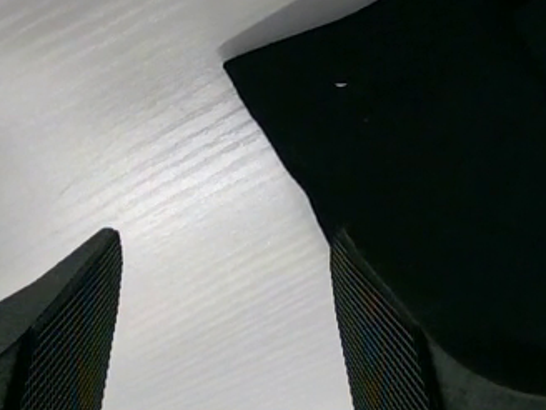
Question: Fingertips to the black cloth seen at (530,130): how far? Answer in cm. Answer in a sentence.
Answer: From the fingertips, the distance to the black cloth comes to 12.5 cm.

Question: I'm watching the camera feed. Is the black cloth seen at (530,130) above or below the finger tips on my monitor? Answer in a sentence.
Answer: The black cloth seen at (530,130) appears above the finger tips in the photo.

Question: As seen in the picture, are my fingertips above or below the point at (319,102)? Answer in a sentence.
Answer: In the picture, the fingertips are below the point at (319,102).

